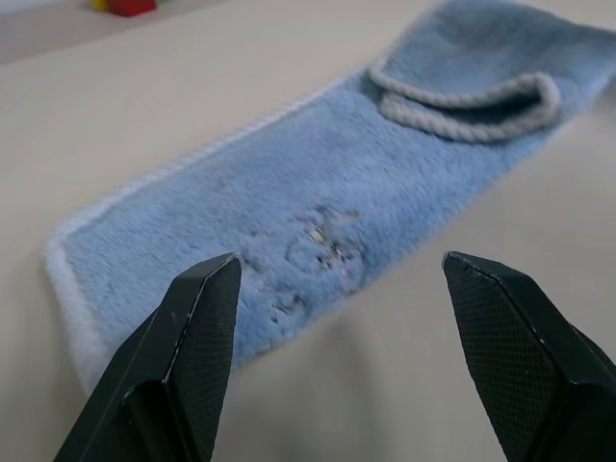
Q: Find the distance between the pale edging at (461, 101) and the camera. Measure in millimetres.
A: 183 millimetres
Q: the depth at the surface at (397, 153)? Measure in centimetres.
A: 18.0 centimetres
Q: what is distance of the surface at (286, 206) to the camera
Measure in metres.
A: 0.162 metres
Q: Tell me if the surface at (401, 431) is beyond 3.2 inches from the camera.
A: Yep
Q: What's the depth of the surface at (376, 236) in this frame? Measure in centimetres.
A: 14.9 centimetres
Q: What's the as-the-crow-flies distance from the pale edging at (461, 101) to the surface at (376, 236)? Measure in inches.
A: 3.4 inches
